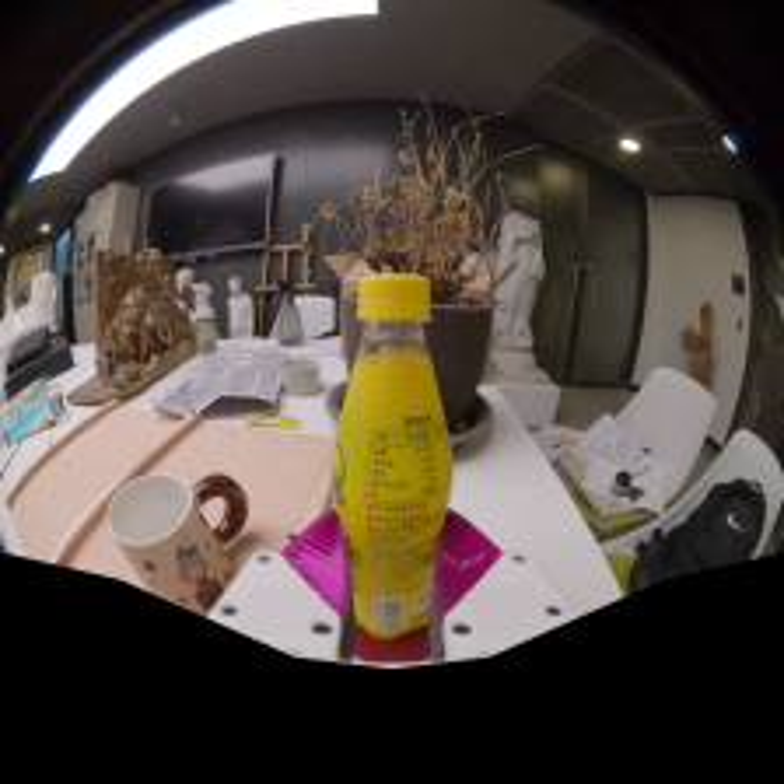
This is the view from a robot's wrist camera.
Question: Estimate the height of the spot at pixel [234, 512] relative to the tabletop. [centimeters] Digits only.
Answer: 3.8

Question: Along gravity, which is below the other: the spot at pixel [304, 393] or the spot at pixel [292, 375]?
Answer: spot at pixel [304, 393]

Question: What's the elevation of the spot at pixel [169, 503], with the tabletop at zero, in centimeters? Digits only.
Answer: 6.5

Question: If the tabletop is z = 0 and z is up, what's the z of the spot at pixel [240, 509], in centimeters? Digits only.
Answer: 4.1

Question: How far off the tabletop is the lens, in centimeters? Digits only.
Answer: 24.2

